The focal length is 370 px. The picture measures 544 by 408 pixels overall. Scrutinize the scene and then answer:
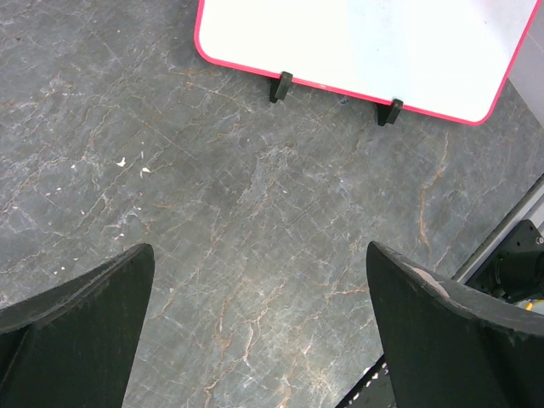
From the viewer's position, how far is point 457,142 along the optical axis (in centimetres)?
55.5

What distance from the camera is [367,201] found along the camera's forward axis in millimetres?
477

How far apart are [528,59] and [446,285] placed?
701 millimetres

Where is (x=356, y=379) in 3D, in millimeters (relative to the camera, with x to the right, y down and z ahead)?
(96, 201, 420)

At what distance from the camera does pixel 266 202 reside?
0.428 metres

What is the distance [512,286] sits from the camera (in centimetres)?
48.8

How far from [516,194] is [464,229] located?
0.130 metres

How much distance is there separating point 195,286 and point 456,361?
0.327m

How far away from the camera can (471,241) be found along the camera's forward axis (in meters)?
0.522

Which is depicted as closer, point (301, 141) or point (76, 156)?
point (76, 156)

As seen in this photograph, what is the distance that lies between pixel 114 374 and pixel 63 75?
0.372 metres

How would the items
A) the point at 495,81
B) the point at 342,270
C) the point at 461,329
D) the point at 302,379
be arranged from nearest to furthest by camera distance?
1. the point at 461,329
2. the point at 302,379
3. the point at 342,270
4. the point at 495,81

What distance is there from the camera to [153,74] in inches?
16.26

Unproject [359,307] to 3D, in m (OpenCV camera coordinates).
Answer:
(0.105, 0.123, 0.441)

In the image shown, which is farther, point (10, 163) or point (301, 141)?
point (301, 141)

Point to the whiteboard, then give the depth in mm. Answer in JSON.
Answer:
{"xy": [373, 34], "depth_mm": 435}

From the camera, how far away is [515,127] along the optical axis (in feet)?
1.997

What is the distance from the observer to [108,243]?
0.361 meters
